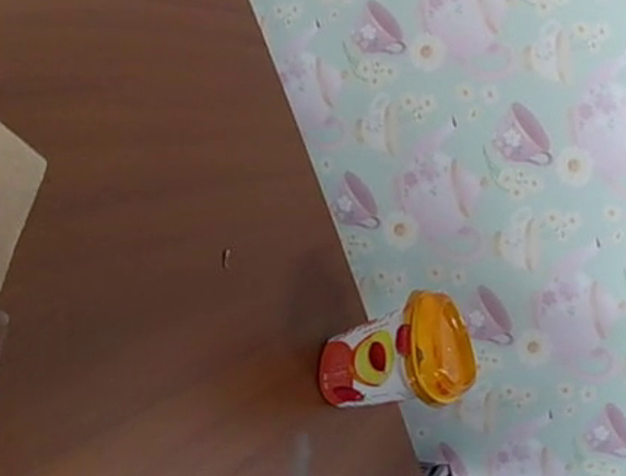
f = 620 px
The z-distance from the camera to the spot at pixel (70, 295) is 33.2 centimeters.
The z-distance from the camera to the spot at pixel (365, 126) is 66.0 centimeters.
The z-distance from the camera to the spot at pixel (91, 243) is 35.7 centimeters.
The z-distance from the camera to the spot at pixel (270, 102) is 58.4 centimeters.
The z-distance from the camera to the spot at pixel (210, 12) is 54.6 centimeters.
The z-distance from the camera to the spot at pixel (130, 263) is 37.9 centimeters.
